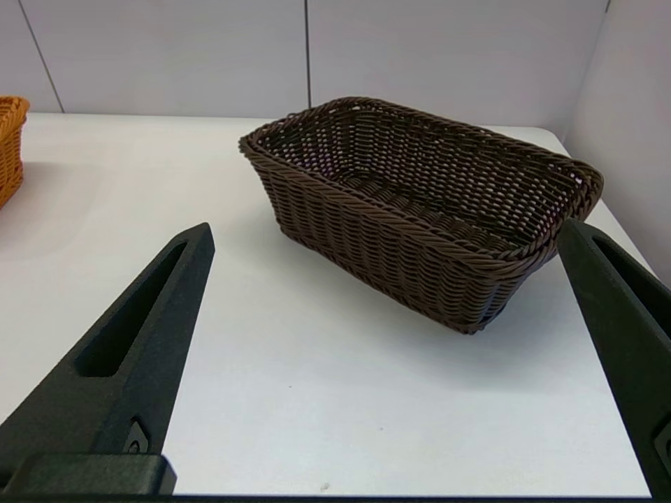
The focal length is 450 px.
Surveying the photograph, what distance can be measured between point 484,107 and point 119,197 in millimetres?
500

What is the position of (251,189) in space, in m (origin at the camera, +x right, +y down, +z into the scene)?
(-0.096, -0.071, 0.524)

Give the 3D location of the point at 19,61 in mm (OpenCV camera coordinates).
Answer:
(-461, -278, 664)

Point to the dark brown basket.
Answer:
(420,209)

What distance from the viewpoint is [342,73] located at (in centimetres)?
63.6

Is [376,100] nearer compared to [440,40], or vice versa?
[376,100]

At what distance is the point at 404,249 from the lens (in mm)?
330

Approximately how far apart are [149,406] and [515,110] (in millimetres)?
676

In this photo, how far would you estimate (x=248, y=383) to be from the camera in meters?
0.314

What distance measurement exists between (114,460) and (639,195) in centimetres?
55.5

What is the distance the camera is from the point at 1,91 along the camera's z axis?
69.8cm

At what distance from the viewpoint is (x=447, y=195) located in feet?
1.548

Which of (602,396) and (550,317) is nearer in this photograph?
(602,396)

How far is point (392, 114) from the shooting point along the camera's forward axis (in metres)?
0.477

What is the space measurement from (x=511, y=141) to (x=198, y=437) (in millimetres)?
359

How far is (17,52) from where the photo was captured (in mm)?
656

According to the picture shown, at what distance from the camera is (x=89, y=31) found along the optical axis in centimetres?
62.9

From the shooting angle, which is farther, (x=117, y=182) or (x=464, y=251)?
(x=117, y=182)
